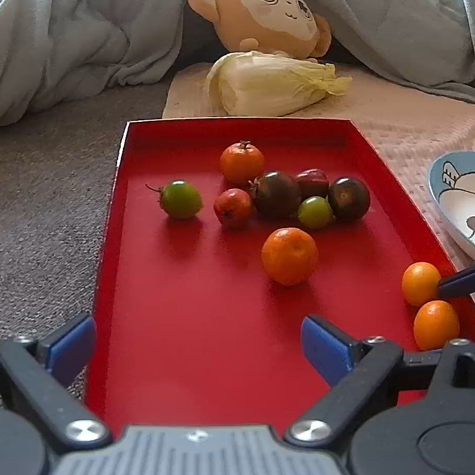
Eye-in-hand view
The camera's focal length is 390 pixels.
1. Grasp planning: width of the larger dimpled orange (meters)?
0.039m
2. Between the rumpled grey duvet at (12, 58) and the larger dimpled orange, what's closest to the camera?
the larger dimpled orange
3. Estimate, in the real 3D scene, the distance from the plush monkey at (266, 16) to the leafy pale cabbage at (271, 81). Give it in meters.
0.140m
4. From the camera's point of view, is the leafy pale cabbage or the pale blue bowl farther away?
the leafy pale cabbage
